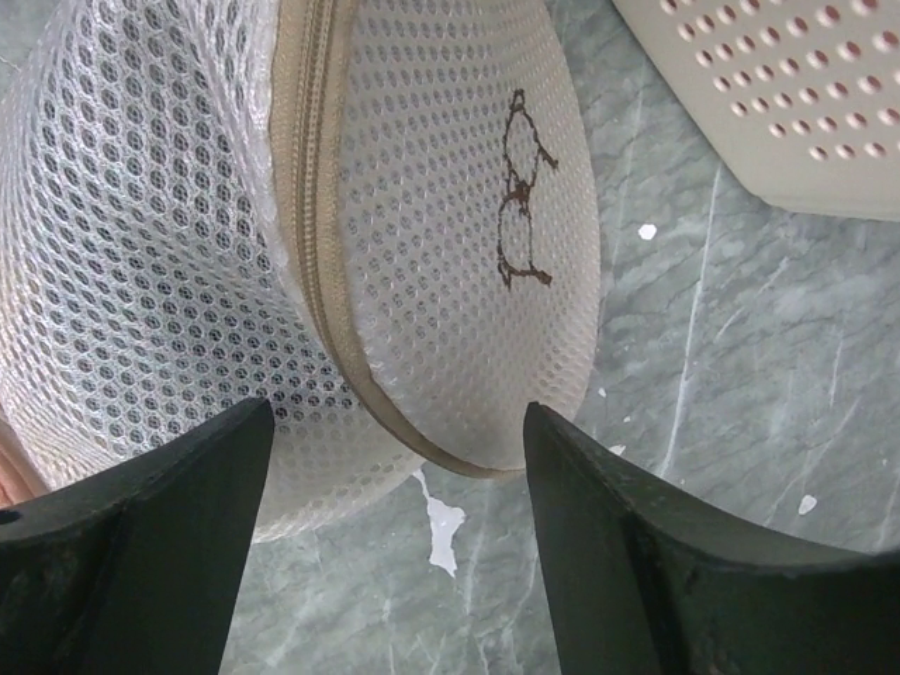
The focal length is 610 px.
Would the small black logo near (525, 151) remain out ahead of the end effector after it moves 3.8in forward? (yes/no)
No.

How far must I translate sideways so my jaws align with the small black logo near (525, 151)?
1.4in to the right or so.

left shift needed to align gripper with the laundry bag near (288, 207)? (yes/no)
Yes.

